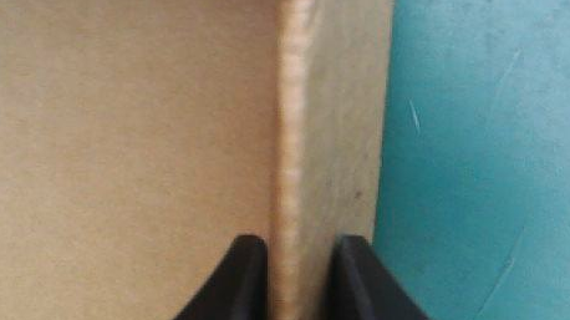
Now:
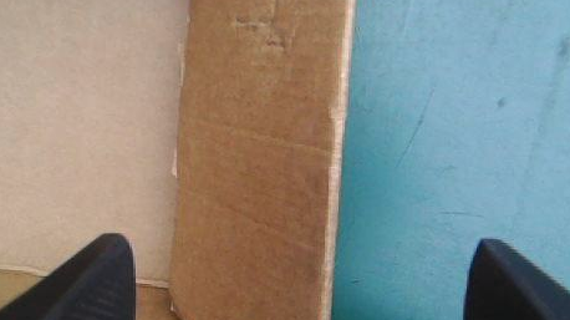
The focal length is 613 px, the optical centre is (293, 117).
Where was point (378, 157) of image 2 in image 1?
[439, 310]
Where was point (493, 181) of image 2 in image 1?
out of view
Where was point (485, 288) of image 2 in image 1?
on the gripper
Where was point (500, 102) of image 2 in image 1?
out of view
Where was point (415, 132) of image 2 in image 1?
[495, 280]
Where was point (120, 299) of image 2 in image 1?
on the gripper
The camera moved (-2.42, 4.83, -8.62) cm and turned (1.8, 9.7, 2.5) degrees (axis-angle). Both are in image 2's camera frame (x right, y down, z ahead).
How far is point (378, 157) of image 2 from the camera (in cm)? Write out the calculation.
Same point in image 1: (439, 310)
Lens distortion: small
With the camera's turn undone = (439, 310) rotated by (-1.8, -9.7, -2.5) degrees = (342, 322)
Parallax in y = 322 - 157 = 165 px
Pixels from centre = 322 - 117 = 205 px
Depth = (focal length * move down - pixels from centre * move ahead) / parallax = (613 * 4.83 - 205 * (-8.62)) / 165 = (2960.79 - (-1767.1)) / 165 = 4727.89 / 165 = 28.7 cm
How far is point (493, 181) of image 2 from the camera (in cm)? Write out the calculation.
Same point in image 1: out of view, so can't triangulate
Estimated depth: about 28.4 cm
